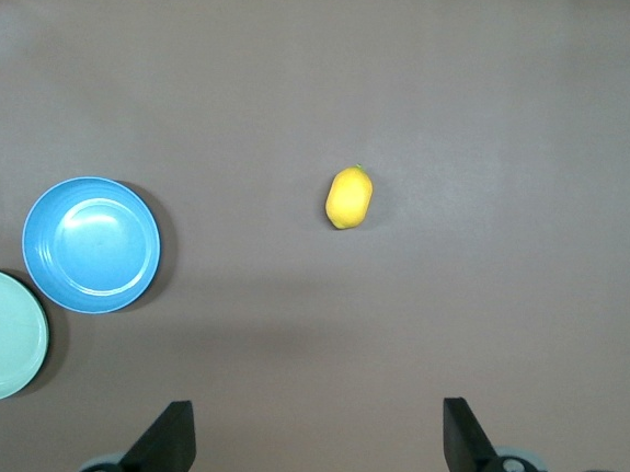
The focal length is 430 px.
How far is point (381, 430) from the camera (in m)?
0.637
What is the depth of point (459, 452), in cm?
12.7
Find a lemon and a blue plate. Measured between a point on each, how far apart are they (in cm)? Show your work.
Lemon: at (351, 188), depth ≈ 55.8 cm
Blue plate: at (90, 242), depth ≈ 61.5 cm
Difference across the image ≈ 38.7 cm
Depth difference = 61.5 − 55.8 = 5.7 cm
Straight-line distance = √(difference across the image² + depth difference²) = √(38.7² + 5.7²) = 39.1 cm
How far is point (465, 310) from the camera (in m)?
0.626
